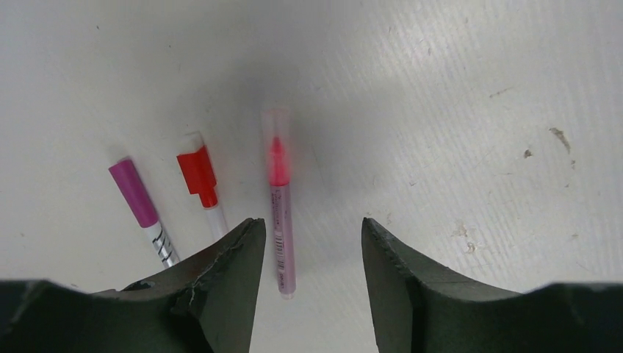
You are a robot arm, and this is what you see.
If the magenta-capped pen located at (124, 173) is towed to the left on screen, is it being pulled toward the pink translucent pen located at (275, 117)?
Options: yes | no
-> no
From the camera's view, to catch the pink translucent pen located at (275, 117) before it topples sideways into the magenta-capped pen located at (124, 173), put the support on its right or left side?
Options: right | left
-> left
